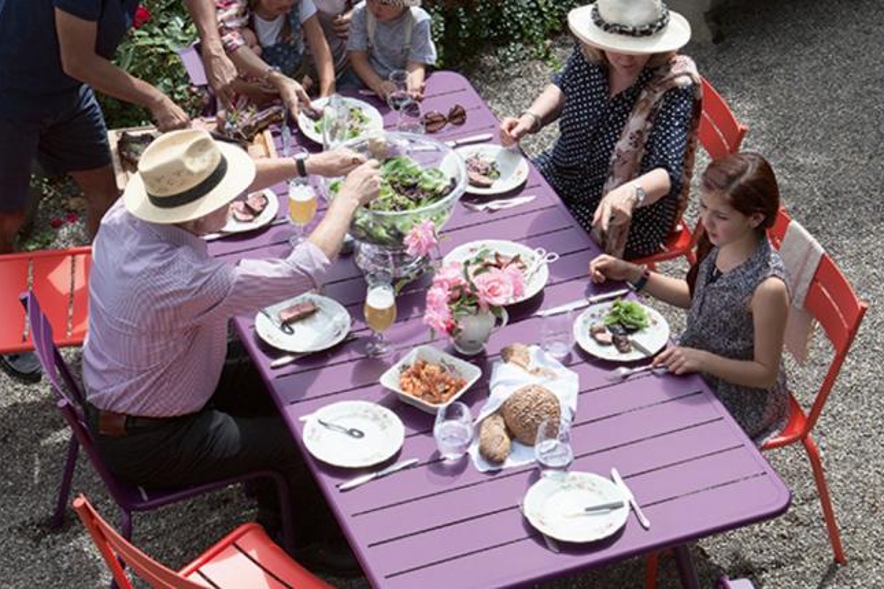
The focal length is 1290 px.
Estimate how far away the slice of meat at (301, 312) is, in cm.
473.8
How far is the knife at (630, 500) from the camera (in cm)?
396.3
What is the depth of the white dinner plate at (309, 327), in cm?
467.6
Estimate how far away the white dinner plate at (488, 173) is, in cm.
544.5
